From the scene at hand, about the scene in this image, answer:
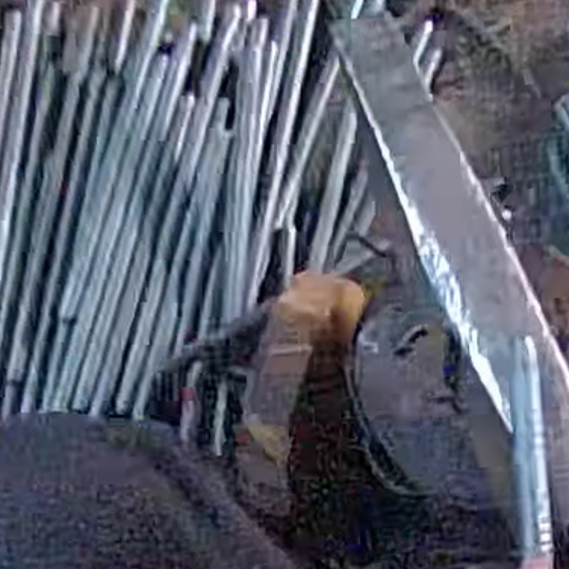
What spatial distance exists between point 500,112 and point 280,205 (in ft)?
0.716

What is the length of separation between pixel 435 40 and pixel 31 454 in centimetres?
50.2

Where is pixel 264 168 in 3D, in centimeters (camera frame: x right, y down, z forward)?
(-1.4, -9.4, 89.1)

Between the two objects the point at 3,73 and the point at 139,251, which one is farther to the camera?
the point at 3,73

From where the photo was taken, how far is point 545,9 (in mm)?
938

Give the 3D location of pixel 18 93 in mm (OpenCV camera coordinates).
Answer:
(-225, -160, 971)

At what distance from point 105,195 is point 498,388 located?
49.4 cm

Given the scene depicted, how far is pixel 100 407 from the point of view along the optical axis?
839mm

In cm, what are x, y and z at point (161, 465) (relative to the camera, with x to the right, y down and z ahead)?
(-9.5, 14.1, 80.4)

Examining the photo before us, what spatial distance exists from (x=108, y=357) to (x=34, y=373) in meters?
0.065

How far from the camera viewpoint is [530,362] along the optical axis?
490mm

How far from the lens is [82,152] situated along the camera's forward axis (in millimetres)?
931

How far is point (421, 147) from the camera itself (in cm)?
55.6

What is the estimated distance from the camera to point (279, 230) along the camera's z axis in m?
0.888

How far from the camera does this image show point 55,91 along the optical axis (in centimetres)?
96.2

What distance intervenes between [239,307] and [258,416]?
141 mm

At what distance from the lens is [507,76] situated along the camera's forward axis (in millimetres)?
937

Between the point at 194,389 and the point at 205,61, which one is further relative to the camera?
the point at 205,61

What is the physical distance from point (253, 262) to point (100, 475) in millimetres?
211

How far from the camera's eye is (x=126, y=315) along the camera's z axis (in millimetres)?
863
